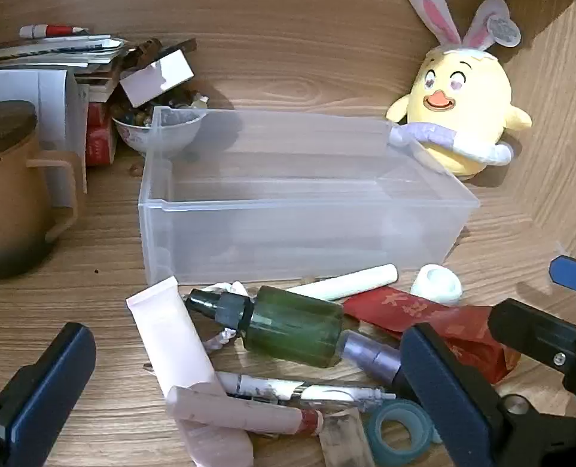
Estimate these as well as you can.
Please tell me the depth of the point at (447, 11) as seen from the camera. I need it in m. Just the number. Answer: 0.406
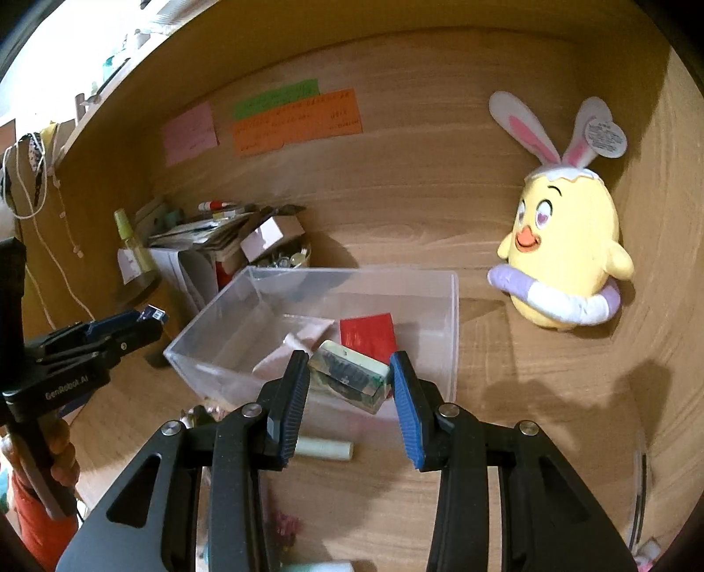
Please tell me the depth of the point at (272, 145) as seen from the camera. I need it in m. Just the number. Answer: 0.355
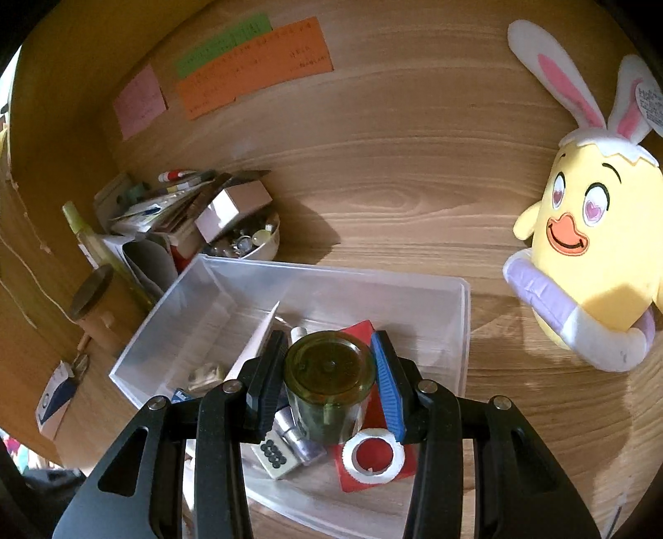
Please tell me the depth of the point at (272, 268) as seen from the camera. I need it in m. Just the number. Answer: 0.212
